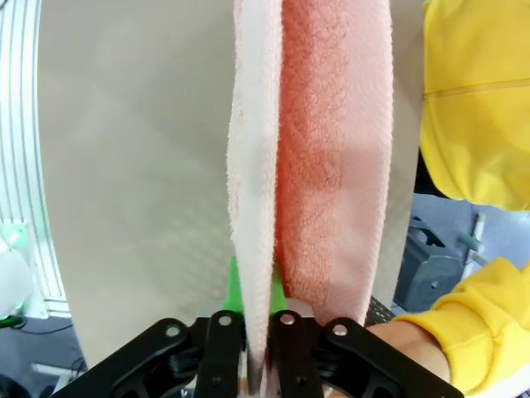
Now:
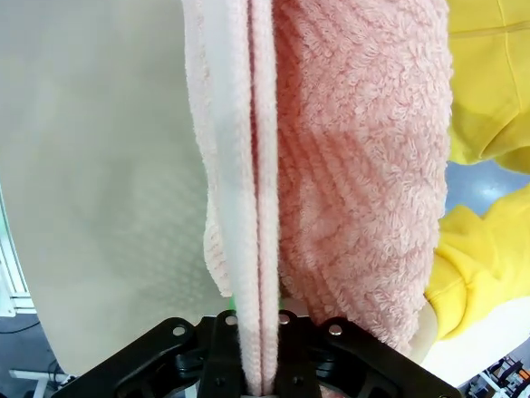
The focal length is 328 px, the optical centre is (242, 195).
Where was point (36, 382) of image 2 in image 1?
[58, 377]
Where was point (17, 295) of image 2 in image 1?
[52, 298]
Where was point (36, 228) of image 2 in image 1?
[79, 237]
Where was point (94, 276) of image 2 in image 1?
[135, 289]
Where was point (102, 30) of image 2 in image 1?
[158, 42]
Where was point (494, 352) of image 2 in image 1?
[519, 385]
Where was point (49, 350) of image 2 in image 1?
[75, 348]
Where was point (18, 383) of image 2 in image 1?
[39, 378]
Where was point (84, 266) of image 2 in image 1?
[126, 279]
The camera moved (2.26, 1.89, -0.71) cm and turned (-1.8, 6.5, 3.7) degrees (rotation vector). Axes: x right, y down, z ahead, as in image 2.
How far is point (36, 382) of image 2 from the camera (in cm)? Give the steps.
Match in image 1: (58, 377)
Lens distortion: too large to triangulate
Estimated depth ≈ 158.1 cm
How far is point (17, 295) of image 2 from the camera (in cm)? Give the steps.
Match in image 1: (52, 298)
Lens distortion: too large to triangulate
Estimated depth ≈ 61.0 cm
